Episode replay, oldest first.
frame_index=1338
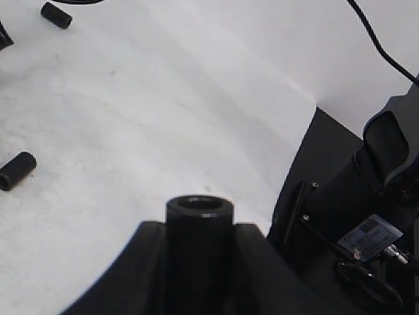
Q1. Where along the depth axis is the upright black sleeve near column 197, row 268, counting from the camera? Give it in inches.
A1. Roughly 4.3 inches.

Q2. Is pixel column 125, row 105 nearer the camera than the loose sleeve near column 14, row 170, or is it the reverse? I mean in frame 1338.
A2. The loose sleeve near column 14, row 170.

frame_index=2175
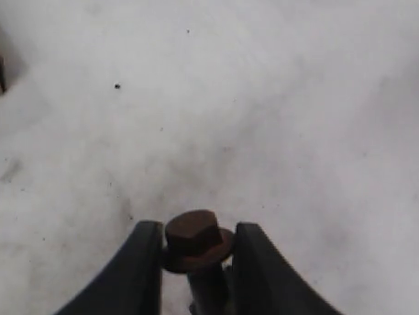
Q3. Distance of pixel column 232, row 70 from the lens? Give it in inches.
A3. Roughly 11.6 inches.

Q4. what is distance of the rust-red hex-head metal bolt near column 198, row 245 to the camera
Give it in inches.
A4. Roughly 4.2 inches.

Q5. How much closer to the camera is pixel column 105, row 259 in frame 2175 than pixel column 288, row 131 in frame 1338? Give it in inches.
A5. 16.3 inches.

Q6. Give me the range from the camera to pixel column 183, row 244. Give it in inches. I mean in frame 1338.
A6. Roughly 4.3 inches.

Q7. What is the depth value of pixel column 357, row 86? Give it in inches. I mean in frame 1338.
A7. Roughly 29.3 inches.

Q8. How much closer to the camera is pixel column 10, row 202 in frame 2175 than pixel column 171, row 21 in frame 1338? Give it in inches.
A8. 18.1 inches.

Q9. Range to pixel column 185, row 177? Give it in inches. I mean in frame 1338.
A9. Roughly 18.8 inches.

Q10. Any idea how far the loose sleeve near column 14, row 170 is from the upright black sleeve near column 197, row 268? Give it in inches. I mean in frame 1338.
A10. Roughly 11.5 inches.

